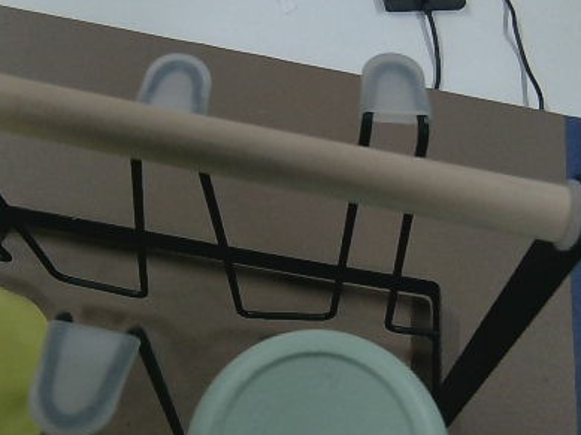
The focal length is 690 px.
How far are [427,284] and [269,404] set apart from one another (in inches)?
7.66

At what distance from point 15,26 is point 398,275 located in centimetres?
29.1

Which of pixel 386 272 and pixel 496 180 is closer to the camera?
pixel 496 180

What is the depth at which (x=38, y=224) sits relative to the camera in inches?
13.87

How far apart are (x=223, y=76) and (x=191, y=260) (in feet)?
0.419

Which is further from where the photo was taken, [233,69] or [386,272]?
[233,69]

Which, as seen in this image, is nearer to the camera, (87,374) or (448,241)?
(87,374)

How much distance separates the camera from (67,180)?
371mm

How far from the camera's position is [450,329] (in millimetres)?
337

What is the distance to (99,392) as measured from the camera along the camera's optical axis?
15.4 cm

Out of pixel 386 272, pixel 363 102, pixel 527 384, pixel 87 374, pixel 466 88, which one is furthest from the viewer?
pixel 466 88

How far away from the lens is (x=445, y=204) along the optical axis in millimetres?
163

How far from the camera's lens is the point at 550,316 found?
13.56 inches

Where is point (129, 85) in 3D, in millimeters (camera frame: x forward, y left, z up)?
(410, 96, 78)

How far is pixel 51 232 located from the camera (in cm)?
35.2

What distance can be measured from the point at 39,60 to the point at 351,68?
260 millimetres

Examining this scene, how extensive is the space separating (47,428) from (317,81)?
0.309 m

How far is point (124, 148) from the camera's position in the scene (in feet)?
0.555

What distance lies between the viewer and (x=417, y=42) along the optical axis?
599mm

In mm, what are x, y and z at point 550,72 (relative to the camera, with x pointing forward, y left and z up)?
(590, -223, 124)

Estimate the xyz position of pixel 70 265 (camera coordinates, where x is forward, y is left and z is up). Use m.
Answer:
(0.343, 0.108, -0.023)

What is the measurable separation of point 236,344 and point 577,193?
0.655ft

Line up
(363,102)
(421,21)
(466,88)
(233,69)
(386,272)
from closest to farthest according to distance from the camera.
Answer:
1. (363,102)
2. (386,272)
3. (233,69)
4. (466,88)
5. (421,21)
